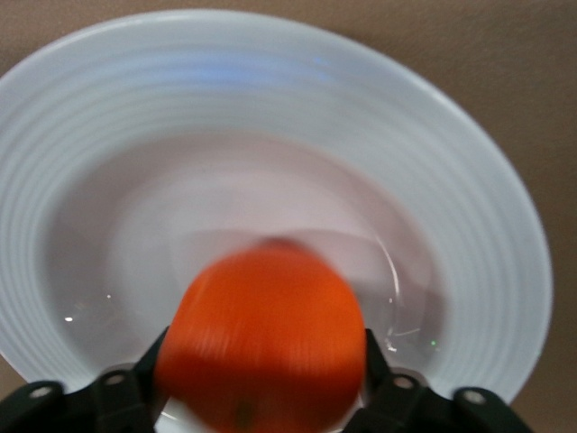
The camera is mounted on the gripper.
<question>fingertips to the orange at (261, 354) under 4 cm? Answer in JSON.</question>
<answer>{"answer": false}</answer>
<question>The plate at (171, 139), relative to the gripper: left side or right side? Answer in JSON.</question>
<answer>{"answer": "left"}</answer>
